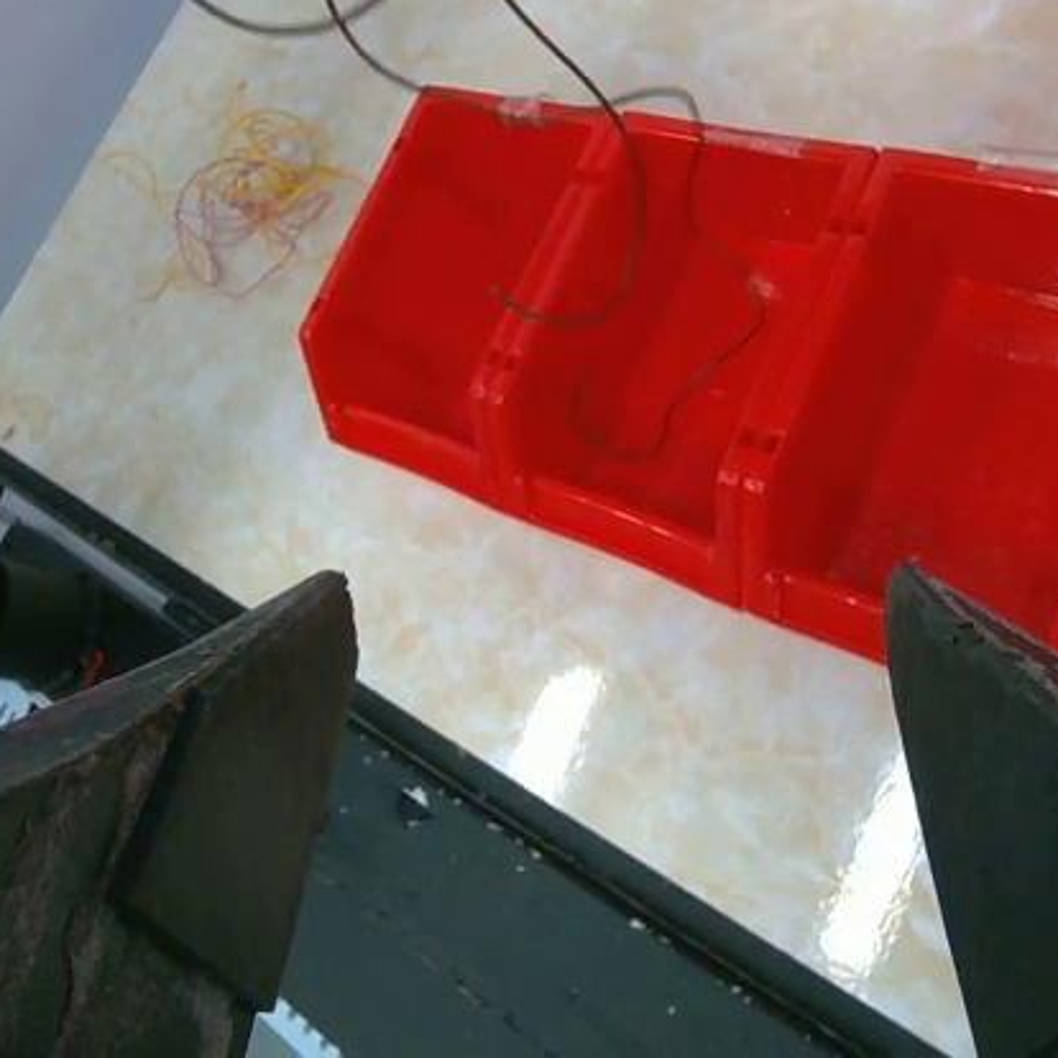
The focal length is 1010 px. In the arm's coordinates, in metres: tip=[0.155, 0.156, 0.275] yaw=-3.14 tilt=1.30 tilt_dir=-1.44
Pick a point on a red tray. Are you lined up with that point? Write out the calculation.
Red tray: pixel (944, 392)
Where the gripper would land if lowered vertically: (918, 760)
Error right in the picture: about 0.026 m
Error up in the picture: about 0.145 m
Picture right, in the arm's axes = (cos(yaw), sin(yaw)) = (cos(-3.14), sin(-3.14)) = (-1.000, -0.002)
Picture up, in the arm's axes = (-sin(yaw), cos(yaw)) = (0.002, -1.000)
Move = error right * picture right + error up * picture up = 0.026 * (-1.000, -0.002) + 0.145 * (0.002, -1.000) = (-0.026, -0.145) m
Goal = tip + move = (0.155, 0.156) + (-0.026, -0.145) = (0.129, 0.011) m
Length of the move = sqrt((-0.026)^2 + (-0.145)^2) = 0.147 m
Lined up (within 0.02 m)? 0.147 >= 0.02, so no
